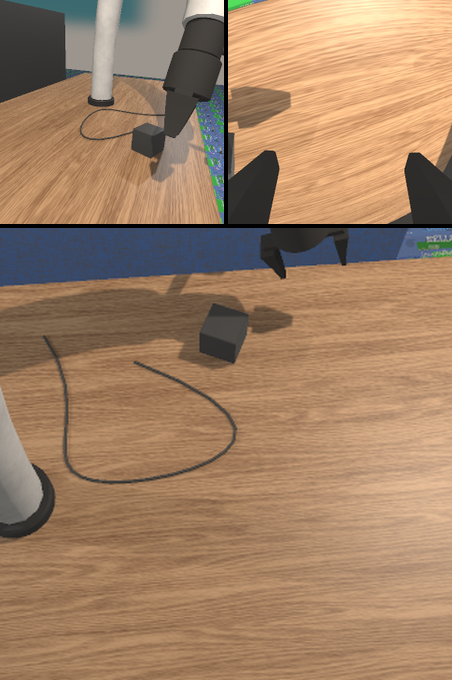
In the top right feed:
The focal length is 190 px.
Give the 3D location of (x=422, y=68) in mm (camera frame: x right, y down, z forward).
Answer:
(95, -50, 205)

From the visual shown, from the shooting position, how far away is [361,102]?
0.662 ft

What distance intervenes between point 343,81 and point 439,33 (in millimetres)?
123

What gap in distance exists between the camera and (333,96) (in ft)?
0.607

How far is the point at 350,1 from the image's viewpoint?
13.8 cm

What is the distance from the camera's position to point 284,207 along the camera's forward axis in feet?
0.882

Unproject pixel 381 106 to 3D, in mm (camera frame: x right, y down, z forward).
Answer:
(47, -6, 215)

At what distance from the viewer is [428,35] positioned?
18.2cm

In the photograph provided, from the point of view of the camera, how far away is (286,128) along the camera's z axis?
0.615 feet

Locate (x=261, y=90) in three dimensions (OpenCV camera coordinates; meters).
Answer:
(-0.068, -0.019, 0.155)

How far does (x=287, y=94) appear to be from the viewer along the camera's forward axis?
0.167 meters

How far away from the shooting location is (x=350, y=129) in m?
0.219

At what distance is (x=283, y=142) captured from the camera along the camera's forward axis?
7.71 inches

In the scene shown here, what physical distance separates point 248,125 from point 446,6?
0.241m
